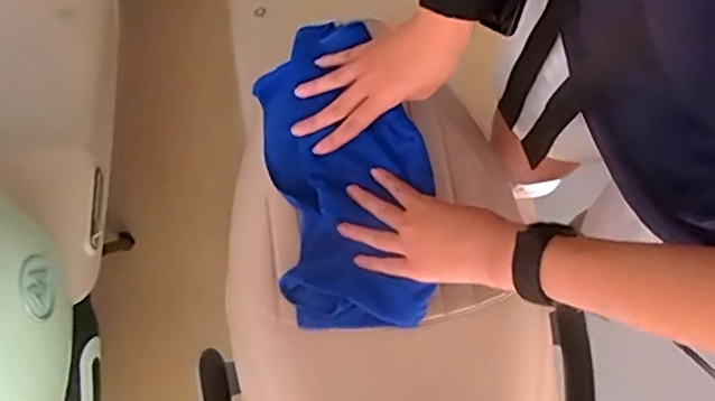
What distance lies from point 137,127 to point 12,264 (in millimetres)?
853

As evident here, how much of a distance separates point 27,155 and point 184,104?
0.68m

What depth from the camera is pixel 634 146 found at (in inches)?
19.19

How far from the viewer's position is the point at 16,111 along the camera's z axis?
1.06 metres

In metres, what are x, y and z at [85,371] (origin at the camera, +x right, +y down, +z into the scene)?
(-0.416, 0.261, 1.028)

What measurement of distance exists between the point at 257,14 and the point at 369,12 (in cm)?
18.2

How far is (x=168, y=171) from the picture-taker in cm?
169.1

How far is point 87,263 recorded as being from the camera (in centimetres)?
102.6

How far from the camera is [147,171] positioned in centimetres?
166.1

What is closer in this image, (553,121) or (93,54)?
(553,121)

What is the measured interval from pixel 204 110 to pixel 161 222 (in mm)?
305

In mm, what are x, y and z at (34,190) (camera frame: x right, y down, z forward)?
(-494, -15, 1026)

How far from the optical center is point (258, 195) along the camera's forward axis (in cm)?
73.7

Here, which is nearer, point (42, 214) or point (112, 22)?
point (42, 214)

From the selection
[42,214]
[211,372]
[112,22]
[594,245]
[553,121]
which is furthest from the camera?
[112,22]

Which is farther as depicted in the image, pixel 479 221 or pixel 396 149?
pixel 396 149

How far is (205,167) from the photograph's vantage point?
5.714ft

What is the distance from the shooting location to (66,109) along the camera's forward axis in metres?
1.08

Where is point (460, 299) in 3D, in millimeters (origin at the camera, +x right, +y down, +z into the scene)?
(90, 87, 590)

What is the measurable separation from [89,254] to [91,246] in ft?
0.04

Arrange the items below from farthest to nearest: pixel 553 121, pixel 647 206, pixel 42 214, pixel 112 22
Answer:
pixel 112 22
pixel 42 214
pixel 553 121
pixel 647 206

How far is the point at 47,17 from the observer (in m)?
1.10
